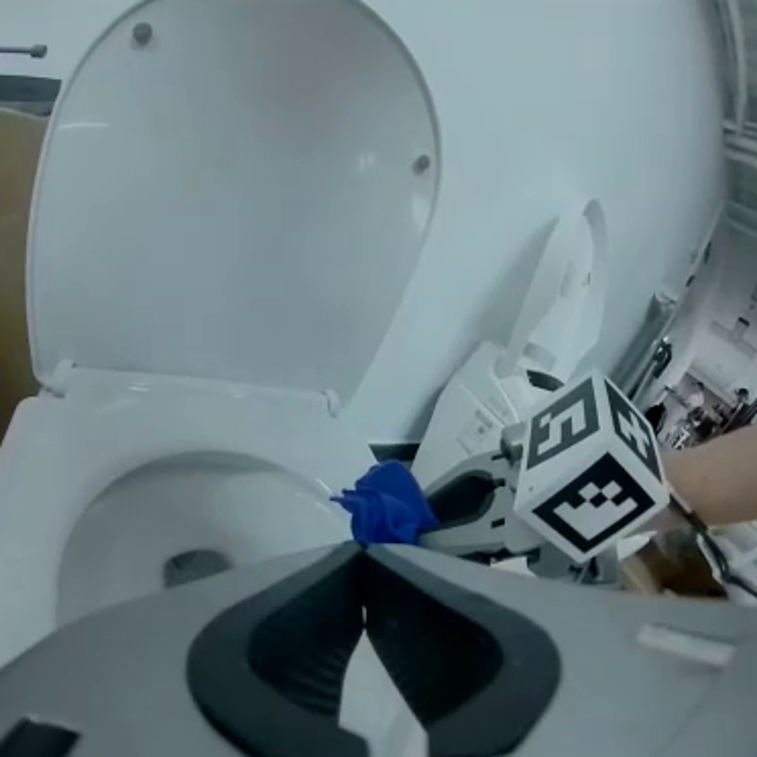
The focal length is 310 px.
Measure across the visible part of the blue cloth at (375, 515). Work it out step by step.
Actual span ≈ 6.9 cm
Endpoints: (350, 529), (422, 490)
Span in the image = √((422 − 350)² + (529 − 490)²) = 82 px
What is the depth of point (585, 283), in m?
0.812
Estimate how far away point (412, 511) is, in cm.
24.1
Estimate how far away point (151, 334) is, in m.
0.261
